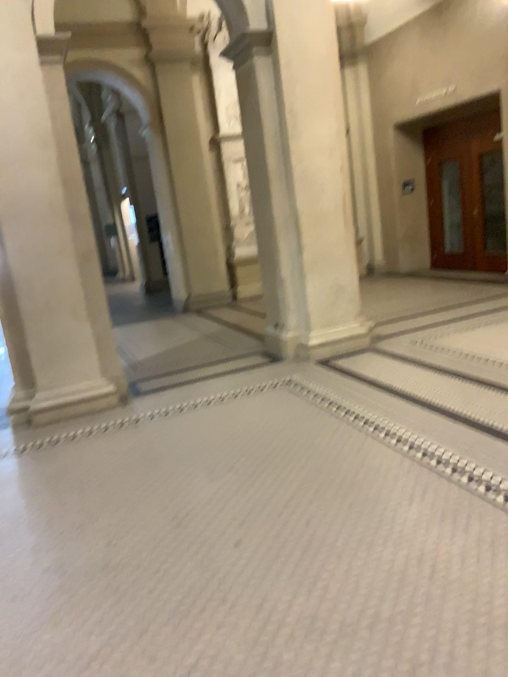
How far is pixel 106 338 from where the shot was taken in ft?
16.3

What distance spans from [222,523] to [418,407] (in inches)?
74.3

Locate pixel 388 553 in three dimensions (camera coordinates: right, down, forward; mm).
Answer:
(594, 967, 2461)

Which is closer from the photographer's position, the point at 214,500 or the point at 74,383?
the point at 214,500

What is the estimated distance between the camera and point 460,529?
256cm

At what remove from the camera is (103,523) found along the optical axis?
3.03 metres

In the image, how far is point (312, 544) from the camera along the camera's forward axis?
8.47 feet

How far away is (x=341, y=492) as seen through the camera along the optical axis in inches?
119

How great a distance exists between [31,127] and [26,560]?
3327 mm

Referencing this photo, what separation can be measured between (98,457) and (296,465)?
145 cm

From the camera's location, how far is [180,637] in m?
2.12

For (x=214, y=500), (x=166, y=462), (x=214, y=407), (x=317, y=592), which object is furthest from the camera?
(x=214, y=407)

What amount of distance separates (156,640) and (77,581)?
2.02 feet

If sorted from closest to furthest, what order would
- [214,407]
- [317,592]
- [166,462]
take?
[317,592]
[166,462]
[214,407]

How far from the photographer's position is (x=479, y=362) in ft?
16.0

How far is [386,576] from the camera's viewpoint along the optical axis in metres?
2.31

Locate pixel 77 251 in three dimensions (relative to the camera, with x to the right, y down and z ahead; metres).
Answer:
(-1.51, -0.68, 4.82)

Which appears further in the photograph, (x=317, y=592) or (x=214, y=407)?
(x=214, y=407)

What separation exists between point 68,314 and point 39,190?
105 centimetres

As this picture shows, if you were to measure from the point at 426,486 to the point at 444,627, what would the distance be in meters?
1.02

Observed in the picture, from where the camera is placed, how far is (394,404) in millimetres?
4215

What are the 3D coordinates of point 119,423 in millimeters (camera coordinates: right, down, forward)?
(-1080, 744, 4555)
